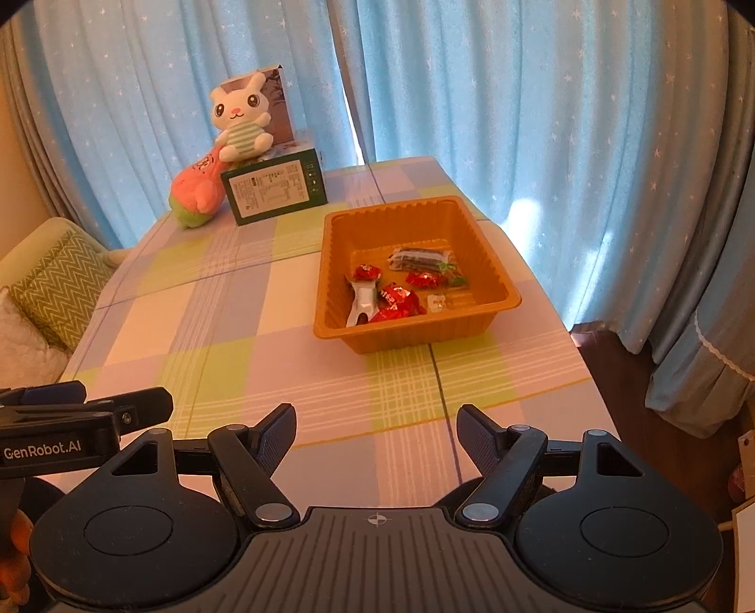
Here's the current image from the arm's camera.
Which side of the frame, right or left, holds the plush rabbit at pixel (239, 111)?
left
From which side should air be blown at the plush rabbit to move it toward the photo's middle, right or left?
left
